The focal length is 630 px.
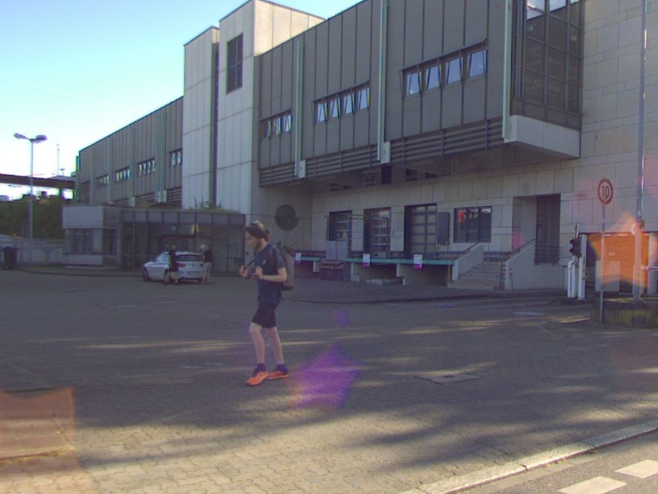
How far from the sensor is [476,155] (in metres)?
29.4

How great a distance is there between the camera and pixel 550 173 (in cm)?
2560

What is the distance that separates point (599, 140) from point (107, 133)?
5878 centimetres

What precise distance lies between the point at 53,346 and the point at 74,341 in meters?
0.56

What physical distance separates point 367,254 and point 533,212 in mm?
8466

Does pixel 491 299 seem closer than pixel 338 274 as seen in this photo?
Yes

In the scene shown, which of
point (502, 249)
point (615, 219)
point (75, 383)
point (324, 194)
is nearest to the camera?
point (75, 383)

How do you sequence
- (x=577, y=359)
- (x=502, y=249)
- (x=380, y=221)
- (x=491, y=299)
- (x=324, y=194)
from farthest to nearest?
1. (x=324, y=194)
2. (x=380, y=221)
3. (x=502, y=249)
4. (x=491, y=299)
5. (x=577, y=359)

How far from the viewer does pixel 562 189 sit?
25068mm

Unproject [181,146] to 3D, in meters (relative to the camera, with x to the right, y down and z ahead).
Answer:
(-10.96, -7.34, 50.69)

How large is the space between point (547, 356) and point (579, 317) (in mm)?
5323

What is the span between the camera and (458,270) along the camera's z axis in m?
25.6

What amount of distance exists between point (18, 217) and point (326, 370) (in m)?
73.4

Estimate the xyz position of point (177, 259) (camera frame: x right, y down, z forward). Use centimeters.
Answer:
(-665, 54, 2965)

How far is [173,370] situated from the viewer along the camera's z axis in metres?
7.68

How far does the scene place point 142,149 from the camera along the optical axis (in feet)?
199

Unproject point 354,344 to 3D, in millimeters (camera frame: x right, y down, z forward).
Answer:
(429, 1488, 9965)

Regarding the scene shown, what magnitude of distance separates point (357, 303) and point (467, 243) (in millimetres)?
13187

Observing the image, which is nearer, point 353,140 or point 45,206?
point 353,140

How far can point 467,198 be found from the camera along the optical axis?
29.8 m

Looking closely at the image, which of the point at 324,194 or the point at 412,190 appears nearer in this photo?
the point at 412,190

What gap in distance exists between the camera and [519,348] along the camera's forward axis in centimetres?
964

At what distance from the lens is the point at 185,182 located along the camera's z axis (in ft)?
164
